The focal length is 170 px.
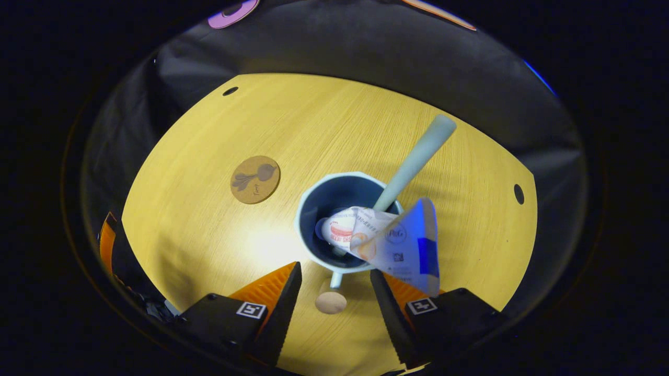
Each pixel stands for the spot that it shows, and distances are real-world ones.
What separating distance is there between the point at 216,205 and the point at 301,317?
8.50 inches

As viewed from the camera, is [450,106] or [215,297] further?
[450,106]

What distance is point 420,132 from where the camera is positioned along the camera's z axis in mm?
254

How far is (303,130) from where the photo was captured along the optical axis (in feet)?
0.85

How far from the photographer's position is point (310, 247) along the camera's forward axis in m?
0.11

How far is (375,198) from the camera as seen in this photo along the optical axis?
0.14 m

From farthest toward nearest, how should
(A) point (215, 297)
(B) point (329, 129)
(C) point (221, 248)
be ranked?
(B) point (329, 129)
(C) point (221, 248)
(A) point (215, 297)

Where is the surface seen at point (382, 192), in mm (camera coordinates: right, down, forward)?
(33, 0, 111)

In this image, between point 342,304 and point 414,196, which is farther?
point 414,196

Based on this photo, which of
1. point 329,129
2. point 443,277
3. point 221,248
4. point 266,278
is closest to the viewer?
point 266,278

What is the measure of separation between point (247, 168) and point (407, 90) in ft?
1.29

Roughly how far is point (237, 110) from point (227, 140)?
114mm

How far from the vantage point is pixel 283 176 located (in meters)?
0.23

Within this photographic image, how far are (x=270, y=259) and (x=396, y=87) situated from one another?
46.0 centimetres

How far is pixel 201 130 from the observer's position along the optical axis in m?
0.28

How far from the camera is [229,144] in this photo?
10.05 inches

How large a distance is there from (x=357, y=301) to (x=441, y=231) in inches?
5.81

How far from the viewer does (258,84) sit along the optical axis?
35.0 centimetres

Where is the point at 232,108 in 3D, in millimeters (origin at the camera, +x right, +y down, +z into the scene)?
(-251, -234, 306)

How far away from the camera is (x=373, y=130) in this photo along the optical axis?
255mm

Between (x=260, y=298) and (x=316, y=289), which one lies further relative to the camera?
(x=316, y=289)

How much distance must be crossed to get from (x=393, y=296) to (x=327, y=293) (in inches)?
1.65

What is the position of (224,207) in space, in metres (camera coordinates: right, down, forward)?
(-0.164, 0.025, 0.209)
